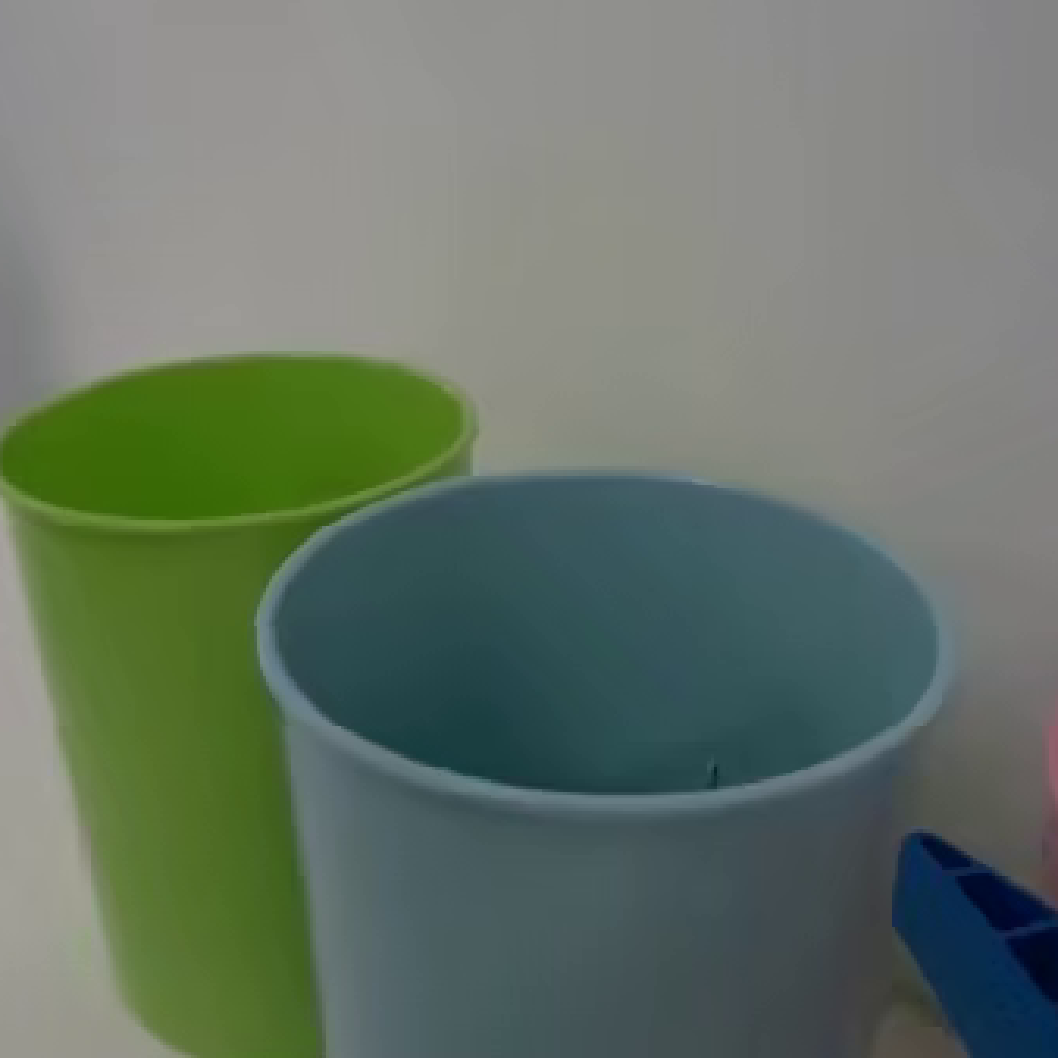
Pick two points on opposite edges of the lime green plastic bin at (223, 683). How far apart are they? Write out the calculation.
Actual size ≈ 23.4 cm
Edge pixels: (108, 947), (257, 359)
Size in pixels = √((257 - 108)² + (947 - 359)²) = 607 px
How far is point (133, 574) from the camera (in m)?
0.354
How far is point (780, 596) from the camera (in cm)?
35.1
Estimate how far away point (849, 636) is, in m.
0.330
